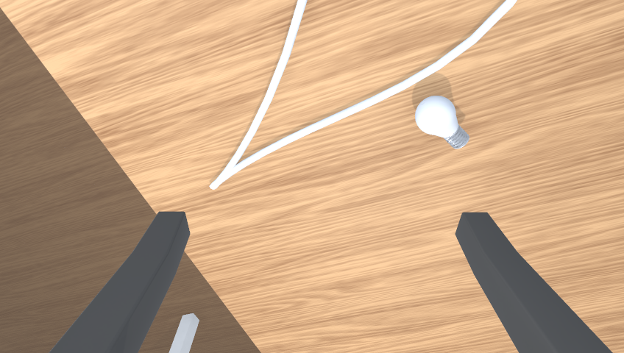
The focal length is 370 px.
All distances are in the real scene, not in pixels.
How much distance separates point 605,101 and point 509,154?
7.0 cm

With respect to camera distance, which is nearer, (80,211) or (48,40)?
(48,40)

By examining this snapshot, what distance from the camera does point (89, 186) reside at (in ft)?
4.923

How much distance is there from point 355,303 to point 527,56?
28.0cm

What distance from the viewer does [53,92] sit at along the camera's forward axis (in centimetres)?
127.4

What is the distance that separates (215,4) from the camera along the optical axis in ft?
0.767

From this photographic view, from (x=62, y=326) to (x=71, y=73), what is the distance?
2365 mm

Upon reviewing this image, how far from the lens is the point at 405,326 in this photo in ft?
1.369

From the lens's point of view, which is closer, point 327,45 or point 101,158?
point 327,45

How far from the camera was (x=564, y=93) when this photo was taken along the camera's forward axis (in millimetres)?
259

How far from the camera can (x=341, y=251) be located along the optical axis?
1.160ft

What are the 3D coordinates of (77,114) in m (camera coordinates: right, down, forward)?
(-0.834, -0.221, 1.319)

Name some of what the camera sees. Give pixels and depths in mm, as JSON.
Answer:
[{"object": "bulb", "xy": [441, 120], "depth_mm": 244}]

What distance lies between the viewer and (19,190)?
152.6 cm

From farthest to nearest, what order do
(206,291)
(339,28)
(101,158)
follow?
(206,291) > (101,158) > (339,28)

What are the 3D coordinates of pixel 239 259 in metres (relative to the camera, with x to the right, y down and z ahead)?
(-0.071, 0.082, 0.365)

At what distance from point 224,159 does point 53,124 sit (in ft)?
4.499

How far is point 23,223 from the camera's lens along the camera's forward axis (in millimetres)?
1632
